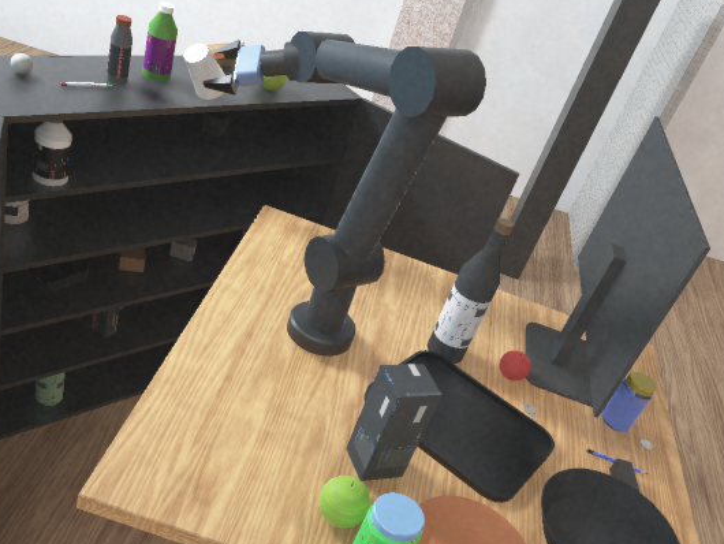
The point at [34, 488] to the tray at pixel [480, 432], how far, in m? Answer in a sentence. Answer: Going straight from the point at [34, 488] to the tray at pixel [480, 432] covers 1.09 m.
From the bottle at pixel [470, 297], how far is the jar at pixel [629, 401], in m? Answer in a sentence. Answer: From the bottle at pixel [470, 297] to the jar at pixel [629, 401] it is 0.36 m.
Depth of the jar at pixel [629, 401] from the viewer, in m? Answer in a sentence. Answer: The camera is separated from the jar at pixel [629, 401] by 1.44 m.
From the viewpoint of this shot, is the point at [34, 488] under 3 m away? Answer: Yes
